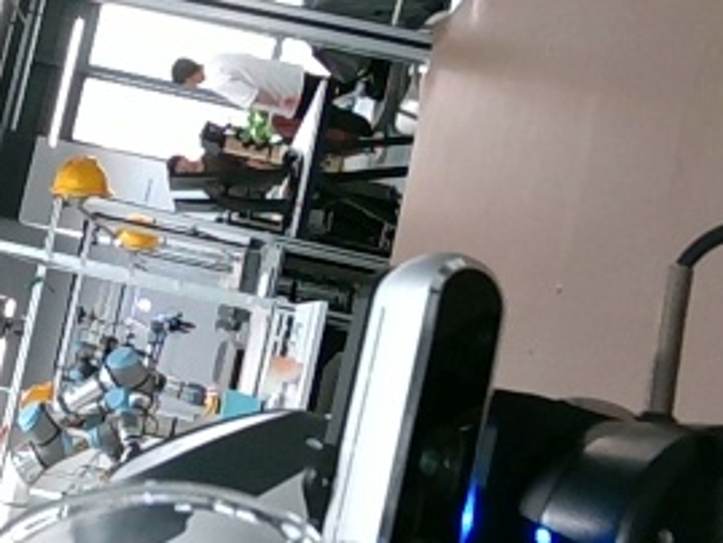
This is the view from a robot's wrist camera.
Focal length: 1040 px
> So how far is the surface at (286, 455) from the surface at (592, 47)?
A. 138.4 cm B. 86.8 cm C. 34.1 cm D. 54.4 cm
D
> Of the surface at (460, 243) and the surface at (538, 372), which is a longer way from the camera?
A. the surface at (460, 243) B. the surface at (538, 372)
A
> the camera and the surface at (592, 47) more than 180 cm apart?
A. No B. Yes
A
